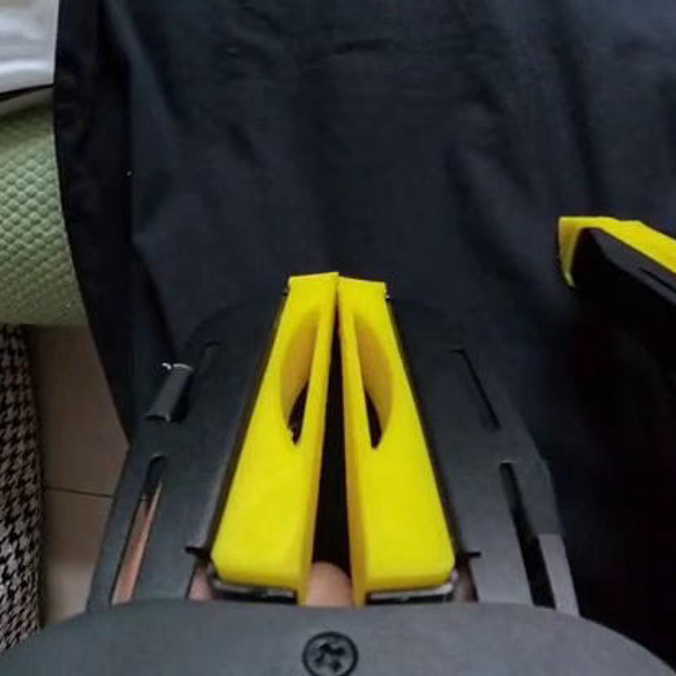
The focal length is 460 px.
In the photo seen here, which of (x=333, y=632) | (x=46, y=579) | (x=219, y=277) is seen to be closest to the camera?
(x=333, y=632)

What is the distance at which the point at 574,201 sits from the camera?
0.20 m

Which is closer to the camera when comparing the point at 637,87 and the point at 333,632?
the point at 333,632

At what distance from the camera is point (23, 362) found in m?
0.62

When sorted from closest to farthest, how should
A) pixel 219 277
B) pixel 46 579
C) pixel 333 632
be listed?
pixel 333 632
pixel 219 277
pixel 46 579

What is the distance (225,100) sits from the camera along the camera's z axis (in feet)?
0.65

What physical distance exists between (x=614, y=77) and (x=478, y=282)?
156mm

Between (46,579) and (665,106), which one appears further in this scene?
(46,579)

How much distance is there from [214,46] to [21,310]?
8.01 inches

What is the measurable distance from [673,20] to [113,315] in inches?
15.35

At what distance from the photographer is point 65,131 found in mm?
190

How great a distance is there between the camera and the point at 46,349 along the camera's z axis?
65.8cm

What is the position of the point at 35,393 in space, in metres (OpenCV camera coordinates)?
(-0.499, 0.097, 0.655)

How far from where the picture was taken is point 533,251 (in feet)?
0.66

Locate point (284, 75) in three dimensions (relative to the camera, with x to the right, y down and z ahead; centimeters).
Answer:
(-2.7, -12.8, 20.1)

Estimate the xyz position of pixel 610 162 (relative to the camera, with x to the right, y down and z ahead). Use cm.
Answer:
(14.6, -9.2, 20.7)

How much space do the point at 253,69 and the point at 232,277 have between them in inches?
4.24

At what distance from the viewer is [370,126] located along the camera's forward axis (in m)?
0.20

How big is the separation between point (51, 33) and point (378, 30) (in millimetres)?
178

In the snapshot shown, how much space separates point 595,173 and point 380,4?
0.477 ft

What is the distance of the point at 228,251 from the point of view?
0.637 feet

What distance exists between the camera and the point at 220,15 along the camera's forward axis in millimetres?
202
